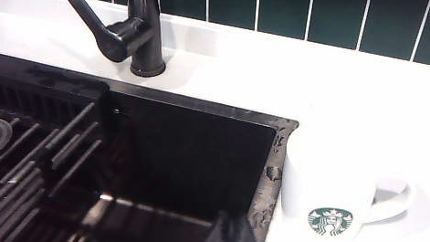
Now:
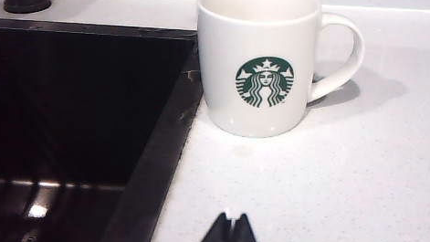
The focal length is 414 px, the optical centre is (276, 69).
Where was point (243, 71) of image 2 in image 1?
[314, 212]
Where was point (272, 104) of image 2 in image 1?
[333, 235]
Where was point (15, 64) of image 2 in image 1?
[137, 122]
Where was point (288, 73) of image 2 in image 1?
[348, 218]
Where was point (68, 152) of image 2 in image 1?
[165, 187]
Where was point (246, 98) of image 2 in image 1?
[314, 228]
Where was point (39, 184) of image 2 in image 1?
[137, 207]
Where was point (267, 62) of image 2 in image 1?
[333, 211]
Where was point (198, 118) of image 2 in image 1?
[274, 220]
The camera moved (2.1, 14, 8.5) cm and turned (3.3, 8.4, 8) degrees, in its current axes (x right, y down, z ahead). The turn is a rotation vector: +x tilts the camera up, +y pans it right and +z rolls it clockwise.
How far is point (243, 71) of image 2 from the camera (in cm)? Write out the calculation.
Match in image 1: (314, 212)
Lens distortion: small
Corrected for the turn = (314, 212) rotated by (-3.3, -8.4, -8) degrees = (275, 236)
Parallax in y = 236 - 71 = 165 px
Pixels from centre = 236 - 69 = 167 px
Depth = (focal length · move down - pixels from centre · move ahead) / parallax = (414 · 14 - 167 · 8.5) / 165 = (5796 - 1419.5) / 165 = 4376.5 / 165 = 26.5 cm
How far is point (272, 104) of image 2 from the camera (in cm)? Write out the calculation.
Match in image 1: (333, 235)
Lens distortion: small
Corrected for the turn = (333, 235) rotated by (-3.3, -8.4, -8) degrees = (297, 255)
Parallax in y = 255 - 104 = 151 px
Pixels from centre = 255 - 69 = 186 px
Depth = (focal length · move down - pixels from centre · move ahead) / parallax = (414 · 14 - 186 · 8.5) / 151 = (5796 - 1581) / 151 = 4215 / 151 = 27.9 cm
